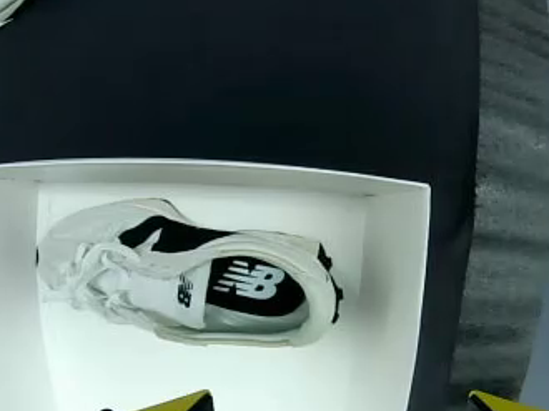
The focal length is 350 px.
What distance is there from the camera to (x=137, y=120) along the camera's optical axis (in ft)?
1.124

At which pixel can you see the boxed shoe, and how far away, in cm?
(188, 287), 24.4 cm

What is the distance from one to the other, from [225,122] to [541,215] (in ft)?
1.212

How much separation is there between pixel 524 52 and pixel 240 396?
532 mm

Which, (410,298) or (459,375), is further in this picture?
(459,375)

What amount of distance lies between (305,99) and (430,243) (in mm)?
192

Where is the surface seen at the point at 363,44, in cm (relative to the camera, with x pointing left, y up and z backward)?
(-8.5, 17.4, -33.8)

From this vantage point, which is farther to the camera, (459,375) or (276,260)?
(459,375)

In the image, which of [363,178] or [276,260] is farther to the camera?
[276,260]

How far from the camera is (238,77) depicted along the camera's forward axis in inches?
13.39

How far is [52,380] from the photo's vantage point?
336 millimetres

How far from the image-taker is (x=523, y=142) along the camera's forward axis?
0.330 metres

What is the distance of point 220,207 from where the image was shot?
0.335 meters

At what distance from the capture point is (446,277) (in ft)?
1.079

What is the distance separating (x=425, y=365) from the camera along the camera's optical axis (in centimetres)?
32.8

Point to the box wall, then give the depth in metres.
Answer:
(396, 358), 0.211 metres

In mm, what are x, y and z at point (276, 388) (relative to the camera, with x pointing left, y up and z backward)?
(3, -187, -328)

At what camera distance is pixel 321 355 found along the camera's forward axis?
1.076 feet

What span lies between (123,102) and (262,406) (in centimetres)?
35.4
